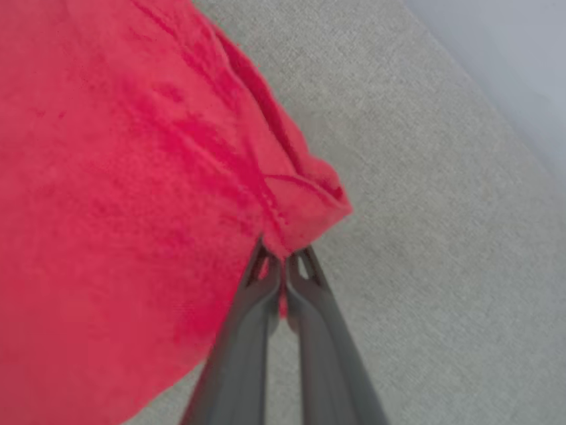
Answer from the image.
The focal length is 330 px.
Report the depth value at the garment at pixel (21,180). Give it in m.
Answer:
0.161
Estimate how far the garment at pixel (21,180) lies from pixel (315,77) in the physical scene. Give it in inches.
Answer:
6.7
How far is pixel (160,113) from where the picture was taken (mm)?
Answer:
167
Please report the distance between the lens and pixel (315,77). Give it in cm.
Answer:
19.8
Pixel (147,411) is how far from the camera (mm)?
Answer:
179
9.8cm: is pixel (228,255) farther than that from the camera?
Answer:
yes
